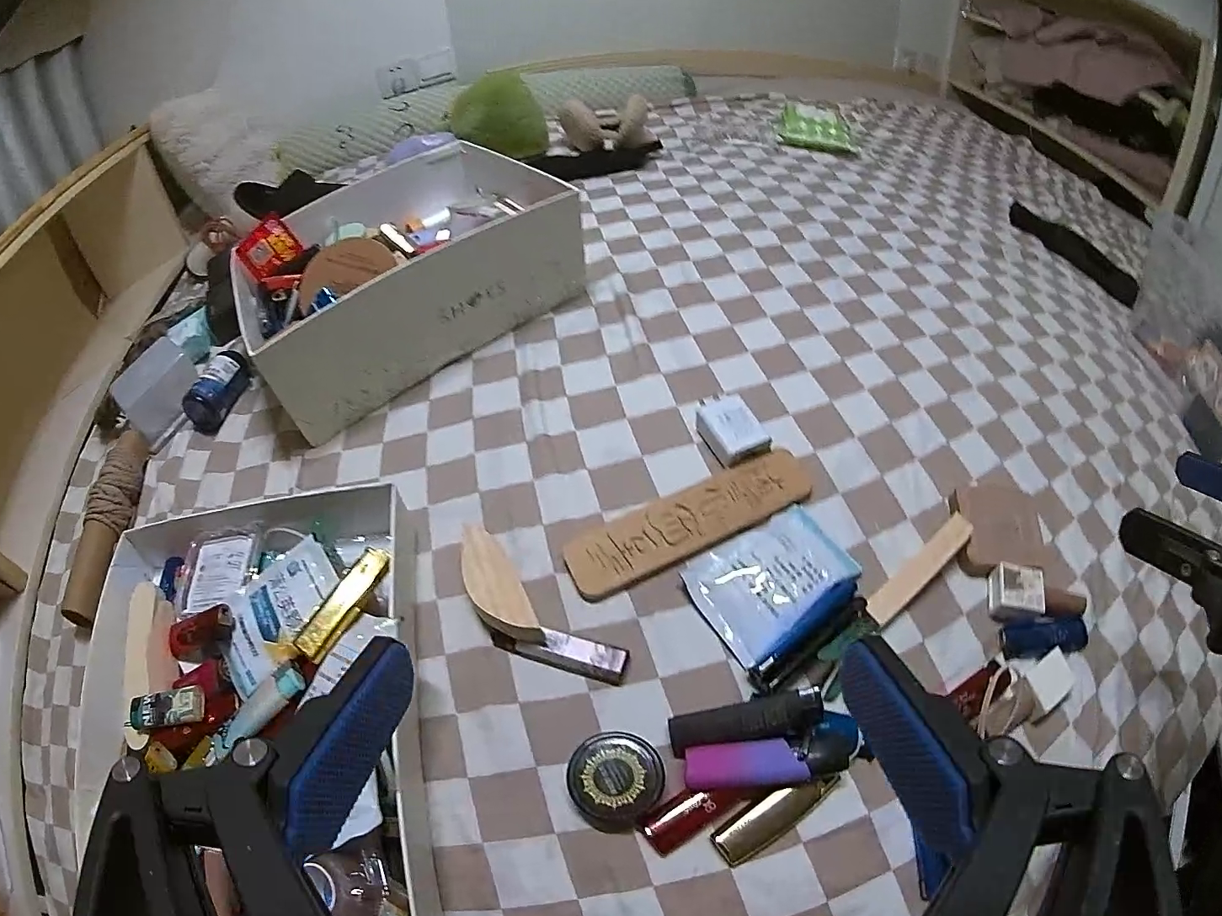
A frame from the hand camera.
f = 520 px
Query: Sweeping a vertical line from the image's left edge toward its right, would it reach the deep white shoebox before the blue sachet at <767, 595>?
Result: yes
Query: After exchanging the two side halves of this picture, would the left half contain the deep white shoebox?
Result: no
